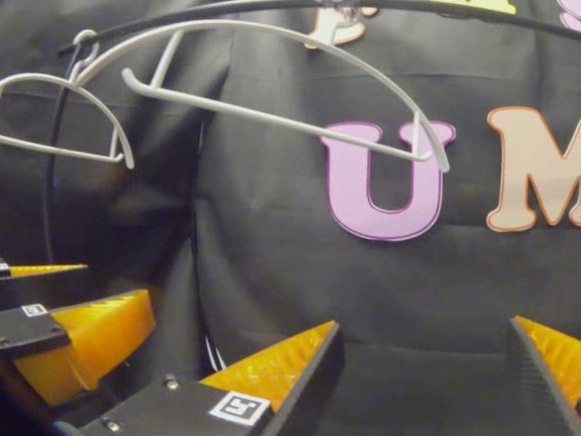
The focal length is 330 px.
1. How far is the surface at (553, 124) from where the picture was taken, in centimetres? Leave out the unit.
47.7
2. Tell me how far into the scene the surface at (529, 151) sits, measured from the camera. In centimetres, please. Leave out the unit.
50.3
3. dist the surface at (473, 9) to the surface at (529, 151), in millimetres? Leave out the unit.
421
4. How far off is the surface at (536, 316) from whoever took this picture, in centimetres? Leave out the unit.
51.8
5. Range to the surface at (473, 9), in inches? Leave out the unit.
9.2
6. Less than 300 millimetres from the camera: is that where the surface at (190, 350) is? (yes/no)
No
